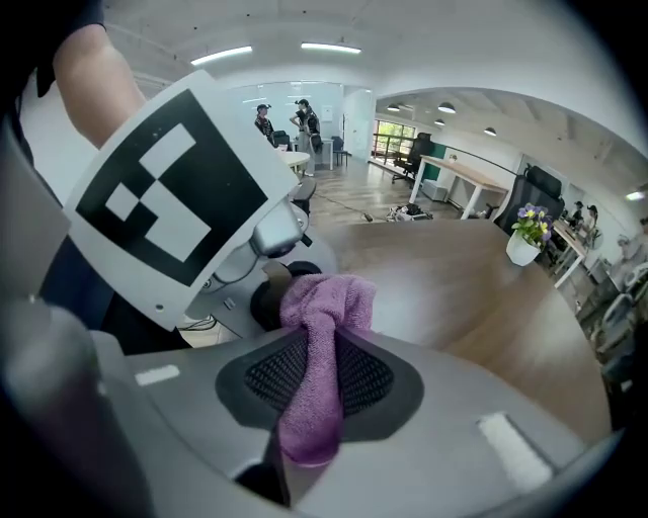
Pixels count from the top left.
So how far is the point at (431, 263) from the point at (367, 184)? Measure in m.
Between the point at (431, 263) and the point at (367, 184), the distance is 3.05 m.
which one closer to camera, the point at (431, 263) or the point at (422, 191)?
For the point at (431, 263) versus the point at (422, 191), closer to the camera is the point at (431, 263).
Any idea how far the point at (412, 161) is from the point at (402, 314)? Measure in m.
Going straight from the point at (412, 161) to the point at (402, 314) covers 3.58 m.
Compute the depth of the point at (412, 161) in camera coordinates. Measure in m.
The camera is separated from the point at (412, 161) by 2.63 m.
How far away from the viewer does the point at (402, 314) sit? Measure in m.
The point at (402, 314) lies at roughly 0.18 m from the camera.
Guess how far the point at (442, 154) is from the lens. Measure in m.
In camera coordinates, the point at (442, 154) has a depth of 2.14 m.
